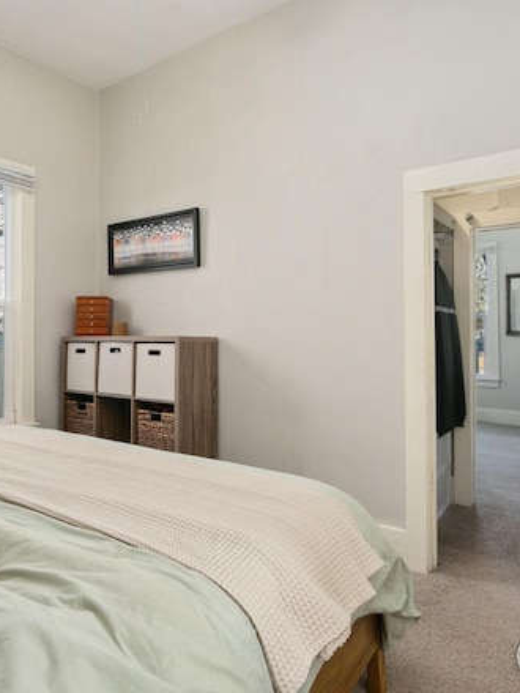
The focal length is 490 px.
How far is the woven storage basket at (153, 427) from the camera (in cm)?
296.7
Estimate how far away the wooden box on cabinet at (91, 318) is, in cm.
346.1
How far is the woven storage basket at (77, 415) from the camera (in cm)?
340.2
